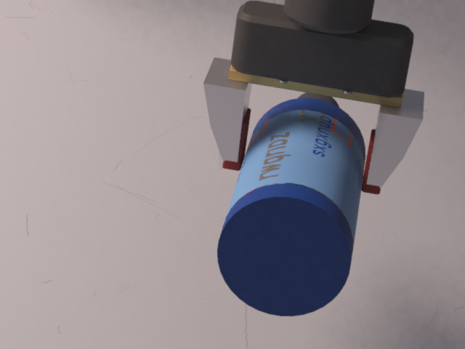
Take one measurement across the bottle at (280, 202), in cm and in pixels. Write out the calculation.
True span ≈ 6.4 cm
Edges: (232, 194), (357, 215)
Apparent span = √((357 − 232)² + (215 − 194)²) = 127 px
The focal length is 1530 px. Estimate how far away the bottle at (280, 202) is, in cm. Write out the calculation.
Distance from the camera = focal length × true span ÷ apparent span = 1530 × 6.4 ÷ 127 = 77.1 cm
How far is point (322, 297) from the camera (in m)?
0.755
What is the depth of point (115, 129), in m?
0.999
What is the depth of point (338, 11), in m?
0.767
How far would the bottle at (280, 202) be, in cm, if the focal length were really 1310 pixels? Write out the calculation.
Distance from the camera = focal length × true span ÷ apparent span = 1310 × 6.4 ÷ 127 = 66.0 cm
